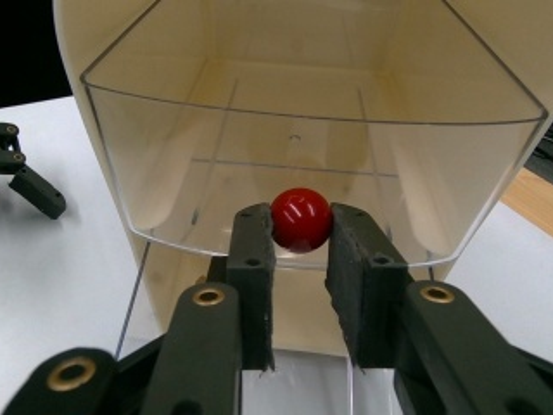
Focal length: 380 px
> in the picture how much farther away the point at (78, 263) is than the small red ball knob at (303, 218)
14.9 cm.
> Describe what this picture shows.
A dark two-fingered gripper is positioned around a shiny red ball at the front of a clear plastic compartment set in a cream-coloured housing on a white surface.
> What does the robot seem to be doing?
Gripping a knob on a clear compartment, likely to open or close it.
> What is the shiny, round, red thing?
A small ball, apparently a knob.
